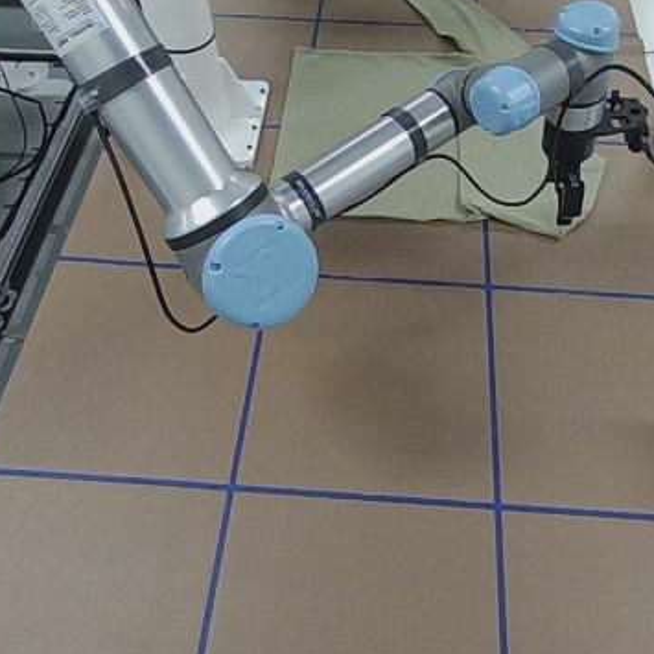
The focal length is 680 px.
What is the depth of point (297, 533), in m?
0.985
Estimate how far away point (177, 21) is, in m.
1.222
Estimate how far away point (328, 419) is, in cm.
108.9
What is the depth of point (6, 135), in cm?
252.5
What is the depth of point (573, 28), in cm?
79.1
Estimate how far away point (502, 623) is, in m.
0.916
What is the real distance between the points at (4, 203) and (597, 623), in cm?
222.2
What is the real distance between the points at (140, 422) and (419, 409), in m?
0.446
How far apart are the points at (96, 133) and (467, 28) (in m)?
1.291
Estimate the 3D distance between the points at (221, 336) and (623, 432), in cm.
68.2
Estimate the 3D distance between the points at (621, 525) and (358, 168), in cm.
64.3
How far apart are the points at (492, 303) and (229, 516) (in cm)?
57.6
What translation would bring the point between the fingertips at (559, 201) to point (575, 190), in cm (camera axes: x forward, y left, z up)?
-11.6, 1.0, -0.1
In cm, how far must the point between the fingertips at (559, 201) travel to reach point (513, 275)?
22.5
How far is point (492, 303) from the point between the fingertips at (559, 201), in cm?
23.7
